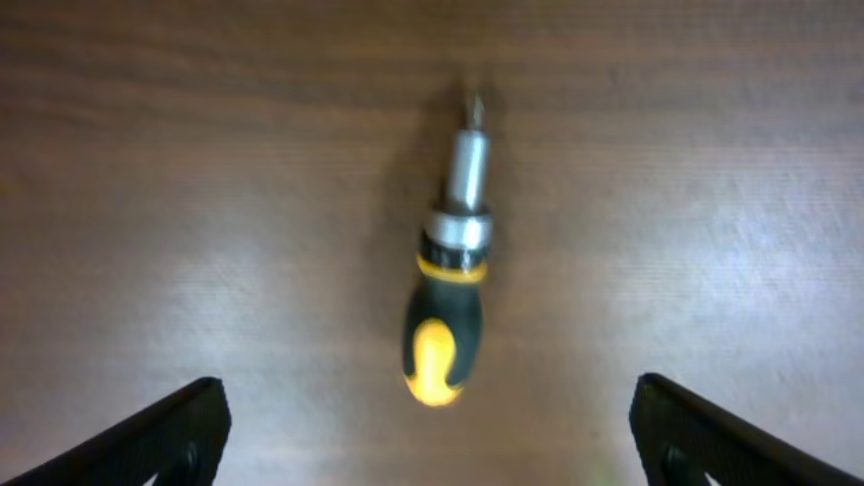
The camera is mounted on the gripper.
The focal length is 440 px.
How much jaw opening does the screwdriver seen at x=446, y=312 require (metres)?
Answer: 0.022 metres
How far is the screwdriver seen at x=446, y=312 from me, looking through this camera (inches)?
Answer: 6.0 inches
